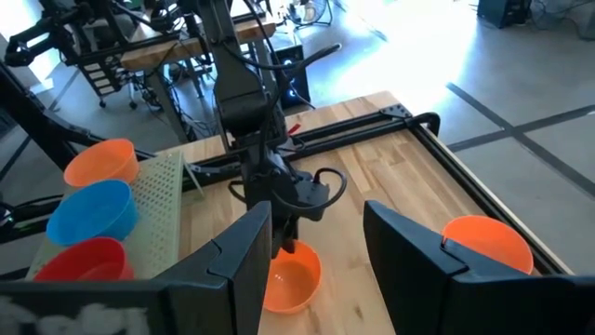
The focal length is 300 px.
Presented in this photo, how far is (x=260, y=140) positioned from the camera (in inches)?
14.75

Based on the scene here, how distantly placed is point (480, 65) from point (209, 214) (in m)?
2.73

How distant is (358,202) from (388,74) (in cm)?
232.6

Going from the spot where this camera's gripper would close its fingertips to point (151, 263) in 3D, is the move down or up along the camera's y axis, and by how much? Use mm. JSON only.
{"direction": "down", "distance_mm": 113}

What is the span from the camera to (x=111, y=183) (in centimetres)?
47.9

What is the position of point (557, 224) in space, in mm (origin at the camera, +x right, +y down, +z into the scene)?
(1206, 268, 1381)

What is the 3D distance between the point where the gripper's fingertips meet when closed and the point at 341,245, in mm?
451

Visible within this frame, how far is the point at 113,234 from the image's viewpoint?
42.2 centimetres

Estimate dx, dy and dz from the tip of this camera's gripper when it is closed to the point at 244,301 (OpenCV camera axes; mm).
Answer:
(-22, 12, -41)

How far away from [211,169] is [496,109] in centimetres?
211.9

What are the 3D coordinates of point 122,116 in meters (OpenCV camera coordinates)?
(-1.594, -0.457, 2.762)

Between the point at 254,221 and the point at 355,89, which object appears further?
the point at 355,89

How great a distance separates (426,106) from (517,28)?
5.401 ft

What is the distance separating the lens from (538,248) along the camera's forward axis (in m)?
0.46

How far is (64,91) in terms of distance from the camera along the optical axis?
11.335ft

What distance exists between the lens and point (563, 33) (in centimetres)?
268.7

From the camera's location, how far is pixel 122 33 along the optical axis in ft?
4.90

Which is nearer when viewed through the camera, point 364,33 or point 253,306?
point 253,306

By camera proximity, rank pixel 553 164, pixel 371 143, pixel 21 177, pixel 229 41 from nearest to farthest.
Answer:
1. pixel 229 41
2. pixel 371 143
3. pixel 553 164
4. pixel 21 177

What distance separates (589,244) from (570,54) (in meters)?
1.92

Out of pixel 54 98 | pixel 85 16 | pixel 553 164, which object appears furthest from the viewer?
pixel 54 98

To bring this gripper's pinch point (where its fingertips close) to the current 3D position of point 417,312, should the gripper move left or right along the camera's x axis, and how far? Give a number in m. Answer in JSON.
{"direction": "right", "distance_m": 0.019}

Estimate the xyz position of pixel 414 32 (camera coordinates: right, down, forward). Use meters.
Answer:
(1.268, -1.441, 3.227)

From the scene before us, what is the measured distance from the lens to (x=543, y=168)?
162.5 cm

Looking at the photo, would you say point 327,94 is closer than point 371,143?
No

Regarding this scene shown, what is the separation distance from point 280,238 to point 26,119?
1.589 ft

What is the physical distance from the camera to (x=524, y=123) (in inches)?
75.40
